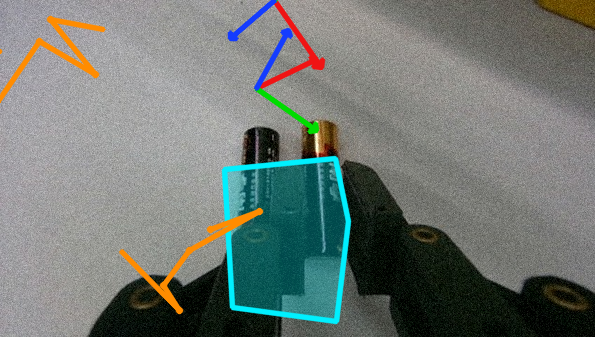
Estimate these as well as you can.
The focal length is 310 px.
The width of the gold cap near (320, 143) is 0.011 m.
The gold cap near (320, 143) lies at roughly 0.097 m from the camera.
